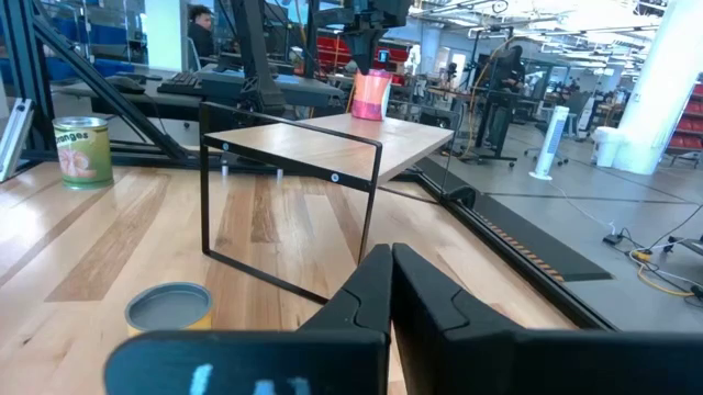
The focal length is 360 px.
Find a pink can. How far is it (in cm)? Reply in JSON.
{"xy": [369, 93], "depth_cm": 62.0}
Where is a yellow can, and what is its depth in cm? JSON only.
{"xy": [168, 309], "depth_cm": 29.9}
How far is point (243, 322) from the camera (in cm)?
33.4
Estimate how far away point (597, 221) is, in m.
3.096
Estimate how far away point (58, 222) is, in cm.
45.4
